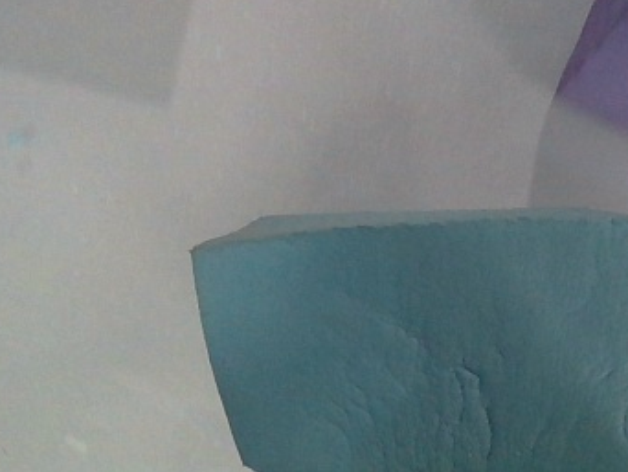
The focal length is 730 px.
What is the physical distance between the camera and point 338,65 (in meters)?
0.193

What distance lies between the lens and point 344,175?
19.2cm

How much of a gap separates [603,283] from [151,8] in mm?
156

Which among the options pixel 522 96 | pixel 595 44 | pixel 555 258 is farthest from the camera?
pixel 522 96

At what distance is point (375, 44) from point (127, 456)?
0.414ft

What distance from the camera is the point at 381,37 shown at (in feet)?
0.629

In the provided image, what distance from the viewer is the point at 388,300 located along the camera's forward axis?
3.09 inches

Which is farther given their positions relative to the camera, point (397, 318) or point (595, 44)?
point (595, 44)

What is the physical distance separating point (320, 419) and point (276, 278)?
0.054 feet

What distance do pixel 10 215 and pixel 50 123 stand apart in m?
0.026

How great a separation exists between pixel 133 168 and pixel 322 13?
0.063 m

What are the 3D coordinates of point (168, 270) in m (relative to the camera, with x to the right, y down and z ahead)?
(-0.038, 0.010, 0.197)

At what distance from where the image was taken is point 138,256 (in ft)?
0.652

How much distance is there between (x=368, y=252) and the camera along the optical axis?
0.256 feet

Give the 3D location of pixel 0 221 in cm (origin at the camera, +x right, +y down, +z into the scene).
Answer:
(-8.2, -0.3, 20.3)

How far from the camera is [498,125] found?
7.36 inches

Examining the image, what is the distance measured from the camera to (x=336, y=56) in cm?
19.3

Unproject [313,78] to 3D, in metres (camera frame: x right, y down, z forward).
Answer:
(0.000, -0.040, 0.194)

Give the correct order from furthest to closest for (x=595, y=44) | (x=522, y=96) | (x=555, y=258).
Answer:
1. (x=522, y=96)
2. (x=595, y=44)
3. (x=555, y=258)

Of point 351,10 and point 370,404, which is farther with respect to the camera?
point 351,10

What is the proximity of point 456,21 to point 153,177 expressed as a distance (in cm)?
8.8

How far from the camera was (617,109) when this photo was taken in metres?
0.165

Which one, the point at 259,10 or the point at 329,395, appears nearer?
the point at 329,395
